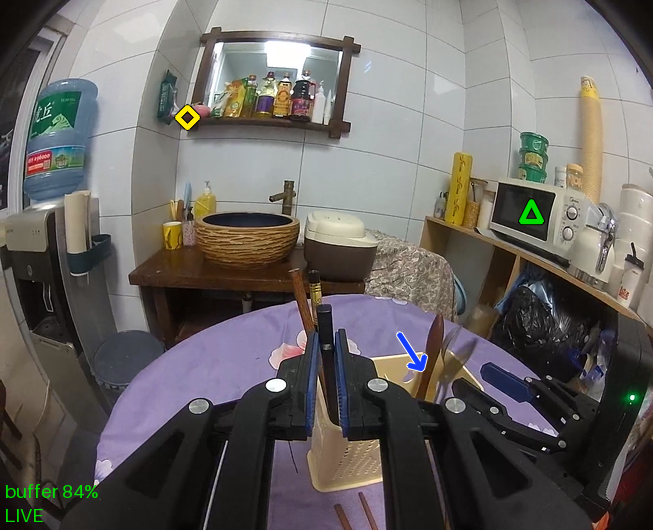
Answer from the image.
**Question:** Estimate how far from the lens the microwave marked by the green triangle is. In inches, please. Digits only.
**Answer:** 27.5

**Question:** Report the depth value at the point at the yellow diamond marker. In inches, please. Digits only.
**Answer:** 31.7

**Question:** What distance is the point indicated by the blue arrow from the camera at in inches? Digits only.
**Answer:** 8.9

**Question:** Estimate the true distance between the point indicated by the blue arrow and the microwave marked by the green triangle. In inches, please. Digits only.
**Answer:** 35.2

